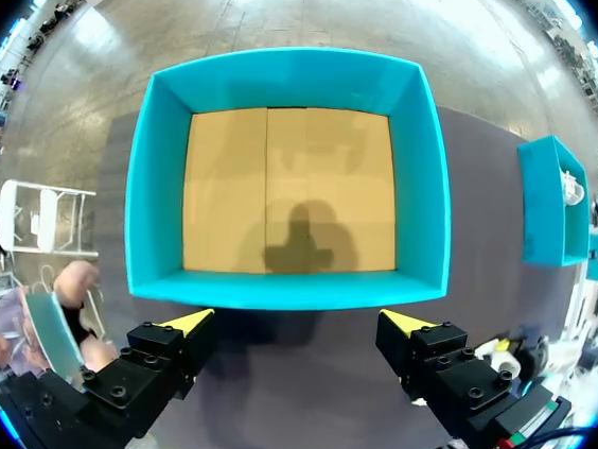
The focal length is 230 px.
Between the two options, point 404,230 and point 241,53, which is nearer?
point 241,53

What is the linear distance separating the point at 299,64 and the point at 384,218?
0.871ft

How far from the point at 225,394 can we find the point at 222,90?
552mm

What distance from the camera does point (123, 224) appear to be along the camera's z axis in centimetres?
34.8

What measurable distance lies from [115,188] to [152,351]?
0.456m

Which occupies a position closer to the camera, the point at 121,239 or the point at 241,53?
the point at 241,53

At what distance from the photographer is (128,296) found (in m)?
0.344

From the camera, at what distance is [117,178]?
349 millimetres

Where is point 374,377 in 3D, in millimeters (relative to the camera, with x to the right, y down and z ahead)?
(147, 294, 343)

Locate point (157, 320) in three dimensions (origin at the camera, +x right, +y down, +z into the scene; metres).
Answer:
(-0.273, 0.182, 0.341)

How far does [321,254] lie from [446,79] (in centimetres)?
144.6

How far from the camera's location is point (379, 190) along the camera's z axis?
0.348 metres

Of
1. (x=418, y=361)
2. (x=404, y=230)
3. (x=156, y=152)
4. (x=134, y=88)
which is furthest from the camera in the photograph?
(x=134, y=88)

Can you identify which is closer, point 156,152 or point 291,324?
point 156,152

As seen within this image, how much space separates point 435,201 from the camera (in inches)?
9.06

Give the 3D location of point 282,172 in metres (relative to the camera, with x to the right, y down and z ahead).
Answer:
(-0.026, -0.082, 0.346)

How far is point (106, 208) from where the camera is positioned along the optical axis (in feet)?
1.141

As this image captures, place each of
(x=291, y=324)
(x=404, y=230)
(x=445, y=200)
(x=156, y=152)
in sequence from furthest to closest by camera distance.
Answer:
(x=291, y=324)
(x=404, y=230)
(x=156, y=152)
(x=445, y=200)

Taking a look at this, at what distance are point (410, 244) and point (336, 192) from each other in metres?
0.139

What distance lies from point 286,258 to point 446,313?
0.333 meters

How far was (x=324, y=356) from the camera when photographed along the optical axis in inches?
13.50

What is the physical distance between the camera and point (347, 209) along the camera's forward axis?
0.347 m

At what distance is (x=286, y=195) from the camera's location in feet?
1.134
